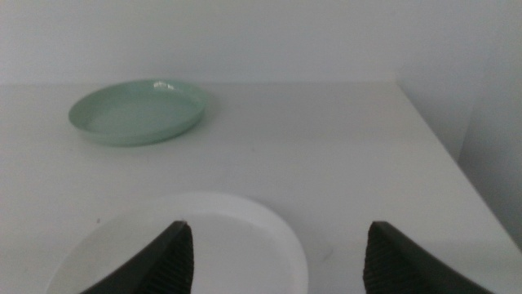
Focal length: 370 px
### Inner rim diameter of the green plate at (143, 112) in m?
0.175

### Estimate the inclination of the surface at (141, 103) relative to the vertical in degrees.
89

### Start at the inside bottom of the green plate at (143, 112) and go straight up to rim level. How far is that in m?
0.016

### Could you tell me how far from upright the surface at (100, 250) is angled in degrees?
63

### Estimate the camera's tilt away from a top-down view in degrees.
59

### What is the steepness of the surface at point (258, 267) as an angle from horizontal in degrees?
1

